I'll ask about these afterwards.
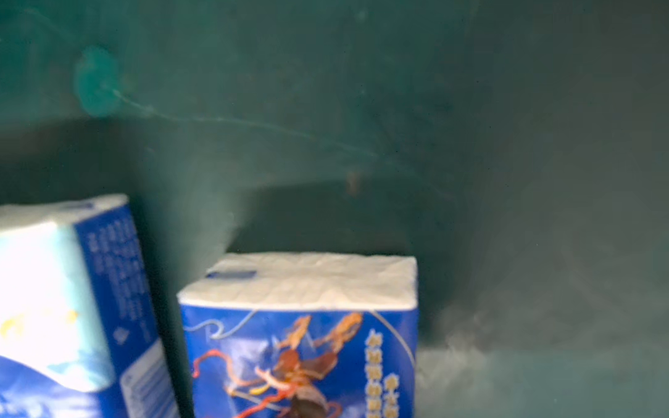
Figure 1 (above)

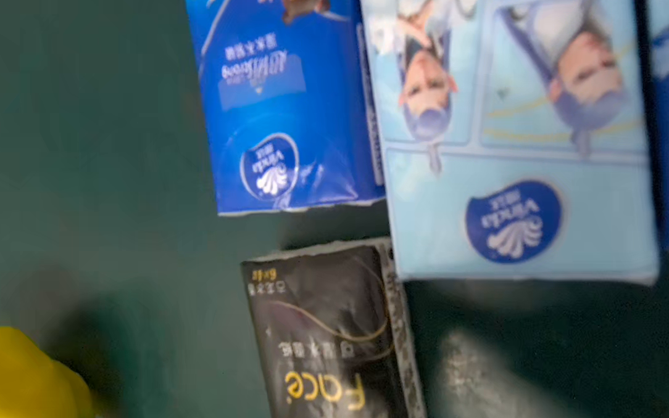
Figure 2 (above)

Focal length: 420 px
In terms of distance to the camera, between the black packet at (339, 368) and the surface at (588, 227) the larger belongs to the black packet at (339, 368).
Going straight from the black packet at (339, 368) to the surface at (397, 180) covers 0.050 m.
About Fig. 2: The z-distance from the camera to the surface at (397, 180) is 0.090 m.
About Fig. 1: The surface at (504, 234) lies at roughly 0.107 m from the camera.
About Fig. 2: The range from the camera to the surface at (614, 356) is 0.095 m.
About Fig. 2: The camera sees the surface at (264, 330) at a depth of 0.120 m.
